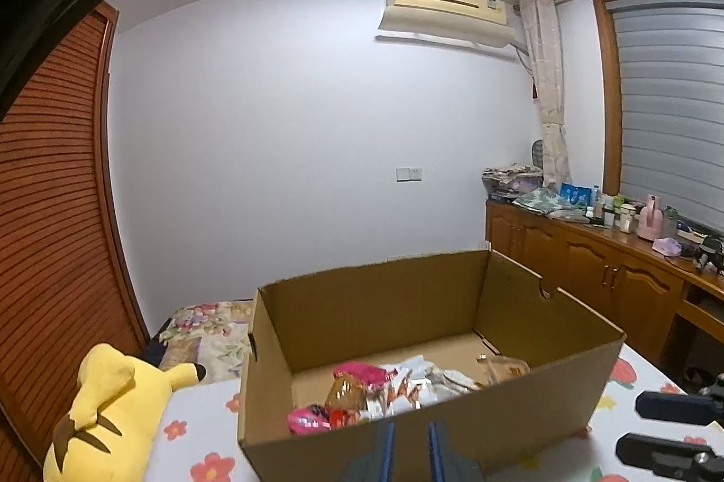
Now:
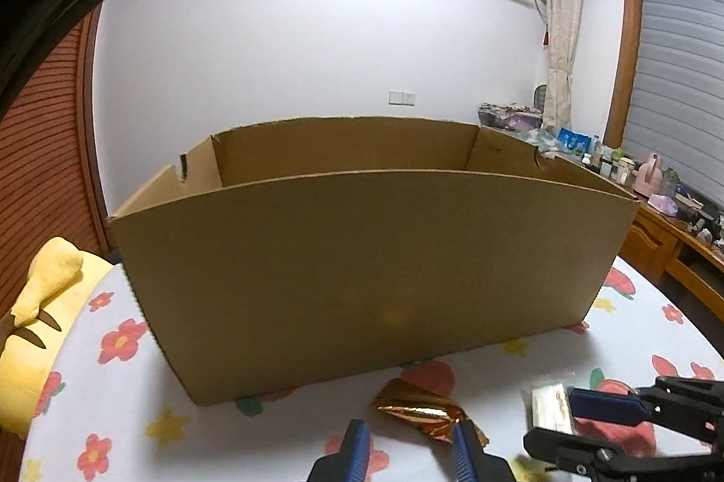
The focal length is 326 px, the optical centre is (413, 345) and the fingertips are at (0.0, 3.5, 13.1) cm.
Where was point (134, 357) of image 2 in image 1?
out of view
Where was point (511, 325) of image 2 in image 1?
[526, 447]
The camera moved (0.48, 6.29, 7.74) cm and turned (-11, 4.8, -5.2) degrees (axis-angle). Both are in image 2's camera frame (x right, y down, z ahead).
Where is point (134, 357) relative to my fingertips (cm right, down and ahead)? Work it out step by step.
In image 1: out of view, so can't triangulate
Estimated depth: about 17.8 cm
Right of the camera: about -21.1 cm
Down from the camera: about 0.9 cm
From the fingertips = (right, down, depth) - fingertips = (-21.1, 0.9, 17.8) - (0.0, 3.5, 13.1) = (-21.1, -2.6, 4.7) cm
Between the fingers? no
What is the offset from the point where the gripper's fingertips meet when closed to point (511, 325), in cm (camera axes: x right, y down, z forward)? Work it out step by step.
In image 1: (526, 447)
Lens distortion: too large to triangulate
Estimated depth: about 21.8 cm
Right of the camera: about 6.7 cm
Down from the camera: about -1.4 cm
From the fingertips = (right, down, depth) - fingertips = (6.7, -1.4, 21.8) - (0.0, 3.5, 13.1) = (6.7, -4.9, 8.7) cm
Between the fingers? no
